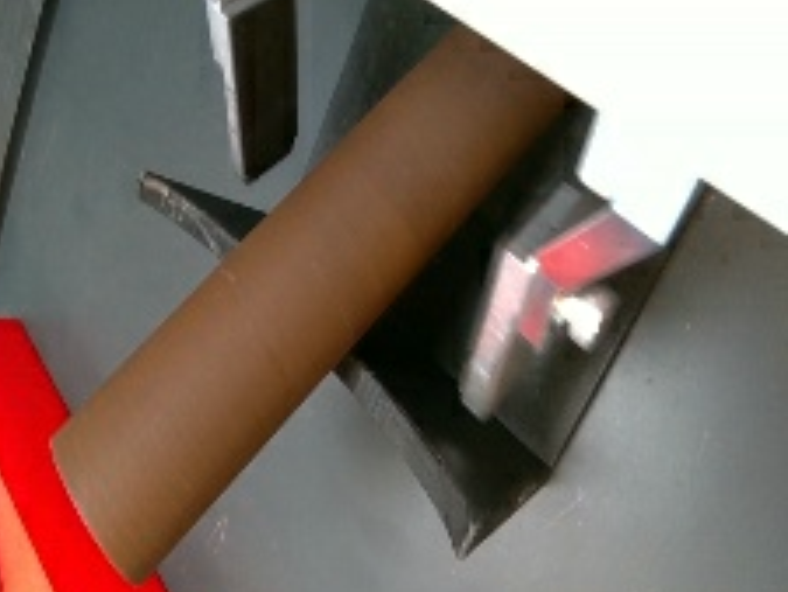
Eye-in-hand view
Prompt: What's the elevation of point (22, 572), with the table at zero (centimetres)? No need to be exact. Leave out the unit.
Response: 5

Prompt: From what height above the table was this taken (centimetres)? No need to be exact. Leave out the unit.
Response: 18

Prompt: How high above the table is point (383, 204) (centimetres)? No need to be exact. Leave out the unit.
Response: 6

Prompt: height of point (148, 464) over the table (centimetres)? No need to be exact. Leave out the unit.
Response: 10

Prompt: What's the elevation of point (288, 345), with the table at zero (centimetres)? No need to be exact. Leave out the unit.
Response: 8

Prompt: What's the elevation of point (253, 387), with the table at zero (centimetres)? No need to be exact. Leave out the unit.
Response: 9

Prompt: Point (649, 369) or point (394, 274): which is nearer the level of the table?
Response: point (649, 369)

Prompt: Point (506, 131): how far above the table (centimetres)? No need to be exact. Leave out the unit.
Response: 4

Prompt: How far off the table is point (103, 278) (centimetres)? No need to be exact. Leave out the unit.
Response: 0

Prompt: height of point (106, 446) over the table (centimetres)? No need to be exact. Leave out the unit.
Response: 11

